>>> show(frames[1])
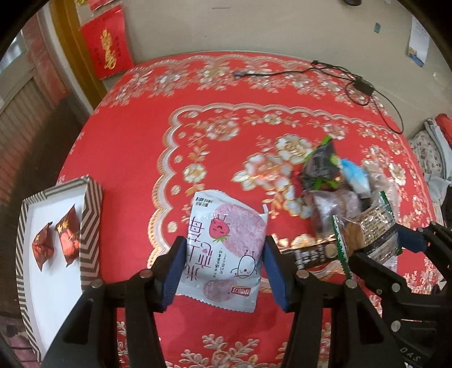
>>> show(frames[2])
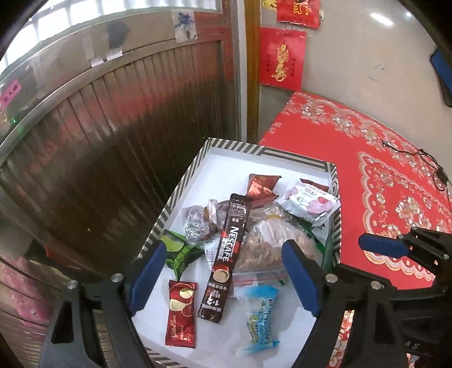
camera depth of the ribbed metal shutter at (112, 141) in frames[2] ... 9.6 in.
